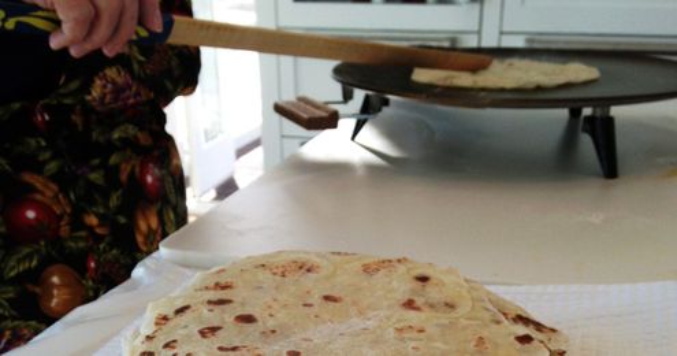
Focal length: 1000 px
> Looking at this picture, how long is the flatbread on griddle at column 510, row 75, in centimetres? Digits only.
21.9
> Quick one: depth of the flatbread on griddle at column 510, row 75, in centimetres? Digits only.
117.4
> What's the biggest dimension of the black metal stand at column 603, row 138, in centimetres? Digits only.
7.5
